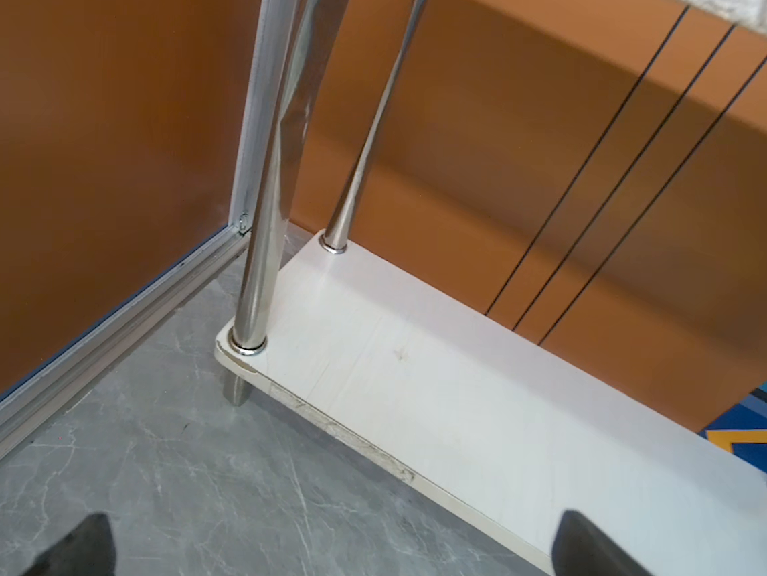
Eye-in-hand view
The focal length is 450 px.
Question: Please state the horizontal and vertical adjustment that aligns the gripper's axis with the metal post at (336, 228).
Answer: Right: 6 millimetres; down: 69 millimetres.

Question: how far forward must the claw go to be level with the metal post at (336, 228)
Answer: 360 millimetres.

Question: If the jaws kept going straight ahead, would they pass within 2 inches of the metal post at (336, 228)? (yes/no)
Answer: No.

